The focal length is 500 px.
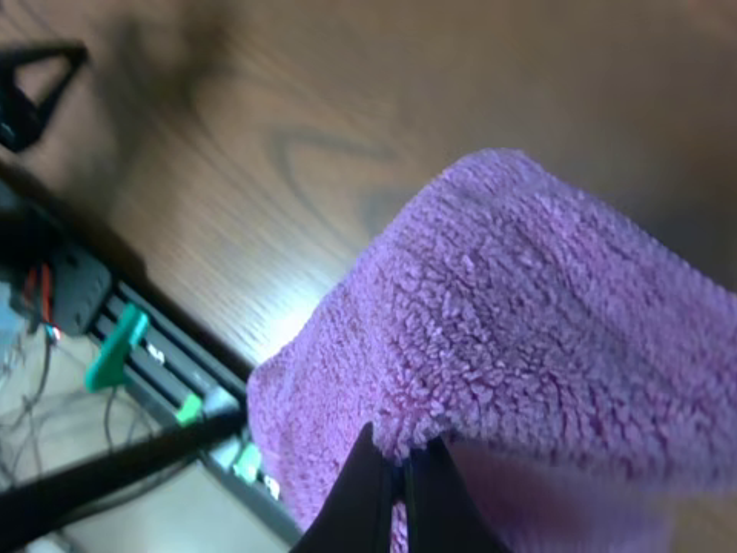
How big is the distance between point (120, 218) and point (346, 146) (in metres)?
0.218

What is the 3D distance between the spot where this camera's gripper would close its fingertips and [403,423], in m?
0.013

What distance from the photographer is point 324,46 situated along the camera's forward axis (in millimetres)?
398

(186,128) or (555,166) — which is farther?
(186,128)

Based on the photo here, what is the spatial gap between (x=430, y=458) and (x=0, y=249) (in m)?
0.438

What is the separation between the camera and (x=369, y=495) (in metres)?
0.067

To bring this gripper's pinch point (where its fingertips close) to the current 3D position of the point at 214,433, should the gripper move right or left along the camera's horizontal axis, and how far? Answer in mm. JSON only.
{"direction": "left", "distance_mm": 113}

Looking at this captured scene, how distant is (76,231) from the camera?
46.5cm

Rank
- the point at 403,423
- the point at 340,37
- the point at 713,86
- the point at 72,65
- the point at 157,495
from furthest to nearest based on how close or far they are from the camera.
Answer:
the point at 157,495 → the point at 340,37 → the point at 72,65 → the point at 713,86 → the point at 403,423

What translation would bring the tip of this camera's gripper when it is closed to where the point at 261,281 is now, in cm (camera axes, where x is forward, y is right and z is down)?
(31.1, -8.9, -3.0)

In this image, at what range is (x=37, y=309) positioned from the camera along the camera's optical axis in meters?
0.427

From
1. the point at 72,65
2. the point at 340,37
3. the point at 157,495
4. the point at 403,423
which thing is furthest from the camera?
the point at 157,495

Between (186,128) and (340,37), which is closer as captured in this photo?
(340,37)

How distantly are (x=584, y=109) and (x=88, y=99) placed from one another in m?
0.432

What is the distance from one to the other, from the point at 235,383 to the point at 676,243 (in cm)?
32.8

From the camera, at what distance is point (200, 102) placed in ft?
1.414

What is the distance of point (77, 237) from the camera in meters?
0.448

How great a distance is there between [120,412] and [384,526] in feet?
1.447

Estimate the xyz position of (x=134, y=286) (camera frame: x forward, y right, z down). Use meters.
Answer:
(0.441, -0.203, 0.009)

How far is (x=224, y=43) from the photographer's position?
16.77 inches

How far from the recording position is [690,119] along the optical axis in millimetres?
316

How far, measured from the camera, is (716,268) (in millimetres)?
309

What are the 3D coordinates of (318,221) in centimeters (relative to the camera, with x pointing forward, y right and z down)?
(39.3, -3.9, -4.3)

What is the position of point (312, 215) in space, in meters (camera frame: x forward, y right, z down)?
(0.395, -0.044, -0.048)

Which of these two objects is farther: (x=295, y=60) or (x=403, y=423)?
(x=295, y=60)

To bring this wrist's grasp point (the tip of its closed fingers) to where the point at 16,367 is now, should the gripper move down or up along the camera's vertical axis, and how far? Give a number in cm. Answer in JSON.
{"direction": "down", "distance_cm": 5.0}

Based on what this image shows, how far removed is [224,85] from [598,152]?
0.303m
